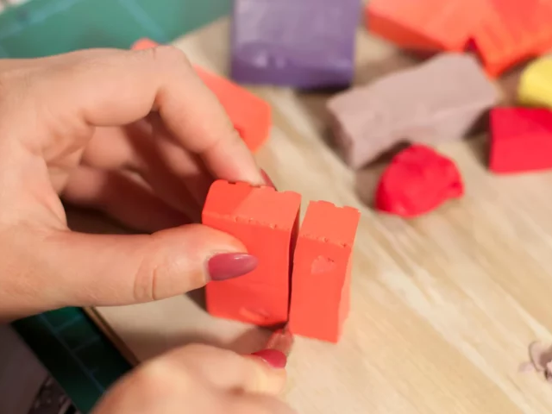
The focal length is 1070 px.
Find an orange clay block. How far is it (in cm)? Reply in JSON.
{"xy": [261, 241], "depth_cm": 27.0}
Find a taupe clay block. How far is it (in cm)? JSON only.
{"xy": [411, 108], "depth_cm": 33.0}
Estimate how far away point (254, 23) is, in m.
0.346
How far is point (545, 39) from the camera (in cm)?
35.6
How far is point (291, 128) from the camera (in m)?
0.342
